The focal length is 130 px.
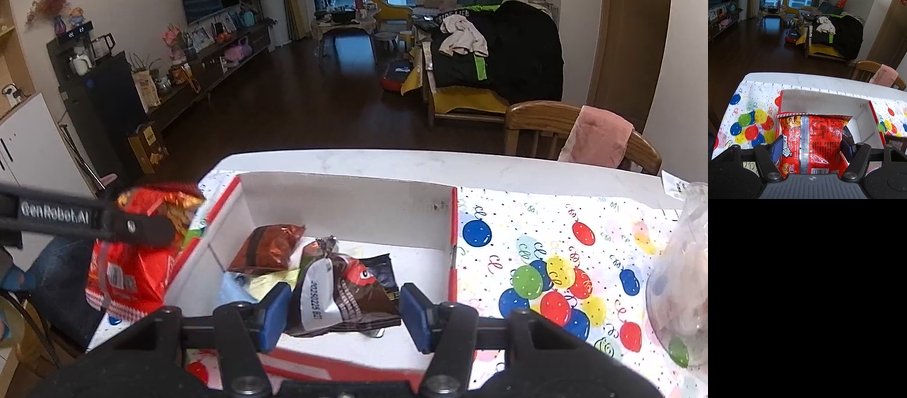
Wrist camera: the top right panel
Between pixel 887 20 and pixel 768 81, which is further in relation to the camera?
pixel 887 20

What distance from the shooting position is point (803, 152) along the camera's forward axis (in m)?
0.130

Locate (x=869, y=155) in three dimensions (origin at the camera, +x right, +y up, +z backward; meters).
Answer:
(0.048, -0.043, -0.085)

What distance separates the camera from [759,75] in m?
0.533

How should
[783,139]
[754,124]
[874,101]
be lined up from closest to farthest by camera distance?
[783,139], [754,124], [874,101]

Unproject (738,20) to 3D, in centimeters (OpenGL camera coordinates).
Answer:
(-224.6, 260.1, -321.0)

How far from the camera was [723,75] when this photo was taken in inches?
60.61

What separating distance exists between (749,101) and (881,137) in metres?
0.436

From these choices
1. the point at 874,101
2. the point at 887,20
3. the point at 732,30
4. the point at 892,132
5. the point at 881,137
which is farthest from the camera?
the point at 732,30

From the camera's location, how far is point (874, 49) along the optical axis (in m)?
2.065

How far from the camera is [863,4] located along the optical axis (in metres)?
1.643

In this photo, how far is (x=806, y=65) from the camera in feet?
6.433

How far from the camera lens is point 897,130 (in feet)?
1.520

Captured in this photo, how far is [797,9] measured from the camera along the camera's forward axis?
3584mm

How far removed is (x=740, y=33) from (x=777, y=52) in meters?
1.450

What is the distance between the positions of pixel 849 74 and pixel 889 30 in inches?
46.00

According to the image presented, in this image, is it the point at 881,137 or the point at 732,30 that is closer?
the point at 881,137

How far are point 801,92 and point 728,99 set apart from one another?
1.290m

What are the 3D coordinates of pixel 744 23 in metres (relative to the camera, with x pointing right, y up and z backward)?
(-1.908, 2.299, -3.125)

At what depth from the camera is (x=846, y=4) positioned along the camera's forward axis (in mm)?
2254

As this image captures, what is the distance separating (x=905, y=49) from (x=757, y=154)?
298.6 centimetres

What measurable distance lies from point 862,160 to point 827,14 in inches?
85.99
